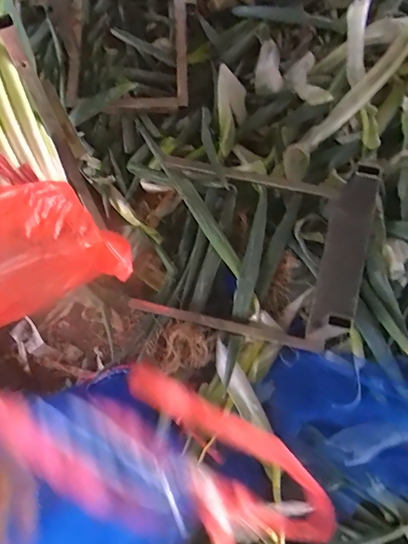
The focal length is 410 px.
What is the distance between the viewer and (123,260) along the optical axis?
2.036 ft

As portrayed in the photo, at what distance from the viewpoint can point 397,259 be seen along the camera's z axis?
73.3 centimetres

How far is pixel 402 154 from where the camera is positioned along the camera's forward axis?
806mm

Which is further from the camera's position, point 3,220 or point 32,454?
point 3,220

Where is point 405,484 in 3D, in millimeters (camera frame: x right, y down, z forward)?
(367, 387, 713)

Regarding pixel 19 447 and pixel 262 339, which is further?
pixel 262 339

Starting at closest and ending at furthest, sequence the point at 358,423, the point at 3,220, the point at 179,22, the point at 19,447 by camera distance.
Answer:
1. the point at 19,447
2. the point at 3,220
3. the point at 358,423
4. the point at 179,22

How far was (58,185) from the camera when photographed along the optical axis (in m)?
0.615

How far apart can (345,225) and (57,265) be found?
544 mm

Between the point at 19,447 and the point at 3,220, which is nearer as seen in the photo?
the point at 19,447

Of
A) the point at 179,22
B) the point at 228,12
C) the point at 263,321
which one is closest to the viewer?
the point at 263,321

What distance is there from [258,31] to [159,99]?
309 millimetres

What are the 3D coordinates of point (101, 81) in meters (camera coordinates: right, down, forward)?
(-0.253, -0.462, 1.054)

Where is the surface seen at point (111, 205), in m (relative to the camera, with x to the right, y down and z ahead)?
(-0.209, -0.145, 0.935)

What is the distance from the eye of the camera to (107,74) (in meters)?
1.059

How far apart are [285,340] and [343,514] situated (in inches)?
12.76

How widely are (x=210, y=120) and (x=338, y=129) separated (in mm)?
293

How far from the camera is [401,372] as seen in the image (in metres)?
0.723

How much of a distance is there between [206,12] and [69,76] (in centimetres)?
38.6

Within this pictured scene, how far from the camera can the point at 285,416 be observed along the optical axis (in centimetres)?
75.4

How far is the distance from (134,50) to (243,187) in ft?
1.631

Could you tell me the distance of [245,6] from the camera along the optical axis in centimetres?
114.1

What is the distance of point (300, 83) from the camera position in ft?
3.172
